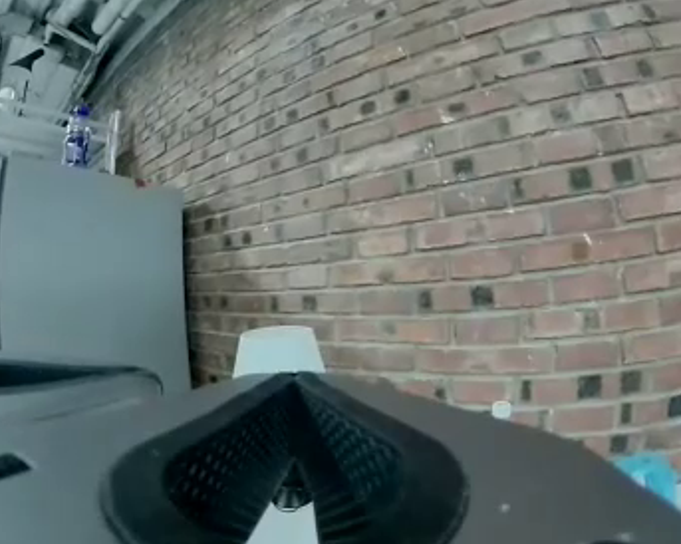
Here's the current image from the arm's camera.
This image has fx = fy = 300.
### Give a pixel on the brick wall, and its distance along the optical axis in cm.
column 562, row 130, 43.4 cm

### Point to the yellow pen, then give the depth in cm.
I don't see any yellow pen in this image.

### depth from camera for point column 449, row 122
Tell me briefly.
52.2 cm from the camera.

